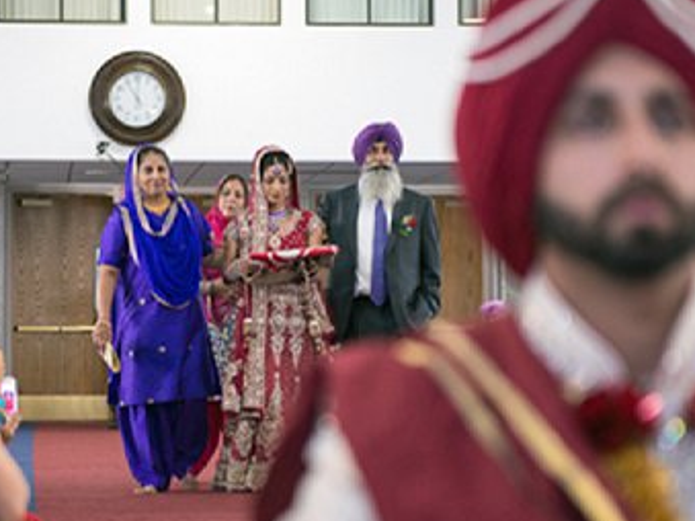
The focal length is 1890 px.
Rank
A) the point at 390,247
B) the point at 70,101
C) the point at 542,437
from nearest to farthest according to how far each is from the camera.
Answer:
the point at 542,437 → the point at 390,247 → the point at 70,101

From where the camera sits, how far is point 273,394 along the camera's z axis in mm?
7815

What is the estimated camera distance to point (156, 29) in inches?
514

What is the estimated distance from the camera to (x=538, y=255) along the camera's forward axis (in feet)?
4.40

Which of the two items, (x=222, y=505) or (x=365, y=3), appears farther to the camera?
(x=365, y=3)

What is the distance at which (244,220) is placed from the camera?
26.3 ft

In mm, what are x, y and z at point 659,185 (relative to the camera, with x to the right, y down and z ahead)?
(204, -49, 1245)

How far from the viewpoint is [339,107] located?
1318cm

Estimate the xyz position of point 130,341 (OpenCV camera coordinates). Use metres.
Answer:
(-0.92, 0.34, 7.96)

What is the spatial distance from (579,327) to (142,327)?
6748 mm

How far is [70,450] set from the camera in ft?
36.9

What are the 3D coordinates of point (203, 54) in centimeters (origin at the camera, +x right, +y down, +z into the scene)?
(-99, -142, 1309)

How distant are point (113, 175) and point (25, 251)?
121cm

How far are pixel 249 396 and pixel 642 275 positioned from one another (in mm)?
6607

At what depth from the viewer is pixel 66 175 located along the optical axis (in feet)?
46.6

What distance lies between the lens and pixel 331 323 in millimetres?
7766

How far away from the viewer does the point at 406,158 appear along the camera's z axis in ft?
43.8

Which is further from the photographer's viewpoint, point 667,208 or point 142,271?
point 142,271

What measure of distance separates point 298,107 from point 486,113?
38.9 ft

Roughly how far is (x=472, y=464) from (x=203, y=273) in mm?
7785

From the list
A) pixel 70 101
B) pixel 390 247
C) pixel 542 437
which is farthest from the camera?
pixel 70 101

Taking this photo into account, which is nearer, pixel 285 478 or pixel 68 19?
pixel 285 478

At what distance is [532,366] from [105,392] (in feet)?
46.2
